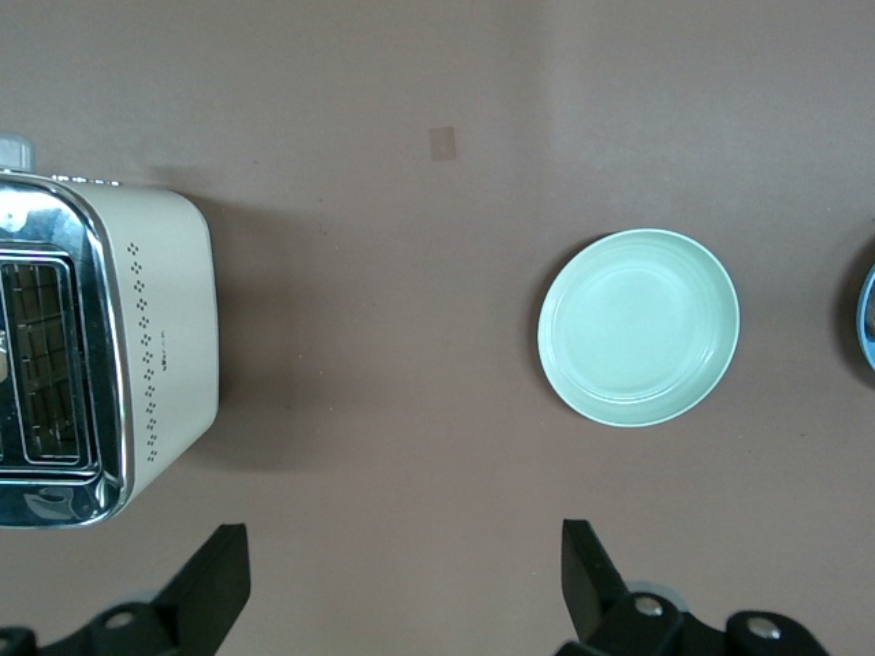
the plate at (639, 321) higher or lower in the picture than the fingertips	Higher
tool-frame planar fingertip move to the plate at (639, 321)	8 inches right, 2 inches up
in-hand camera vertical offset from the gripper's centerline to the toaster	2 inches up
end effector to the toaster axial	7 inches
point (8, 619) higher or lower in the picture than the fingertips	Lower
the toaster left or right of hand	Left
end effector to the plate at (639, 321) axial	15 inches
